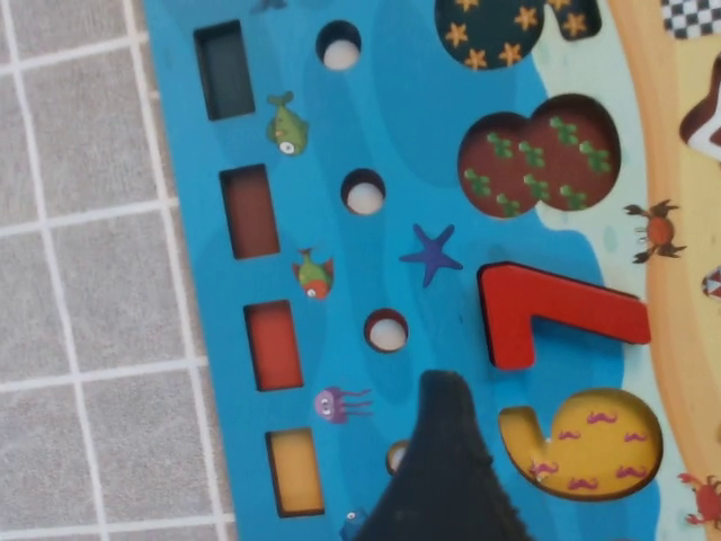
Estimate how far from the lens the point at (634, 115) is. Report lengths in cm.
Approx. 18.4 centimeters
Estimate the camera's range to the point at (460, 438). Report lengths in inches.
Approx. 3.5 inches
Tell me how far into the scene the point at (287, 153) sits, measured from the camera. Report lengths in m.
Approx. 0.204 meters
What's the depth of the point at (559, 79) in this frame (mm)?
Approx. 187 millimeters
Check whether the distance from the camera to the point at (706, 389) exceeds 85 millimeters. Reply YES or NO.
YES
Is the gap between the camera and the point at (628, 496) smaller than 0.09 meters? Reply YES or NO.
NO
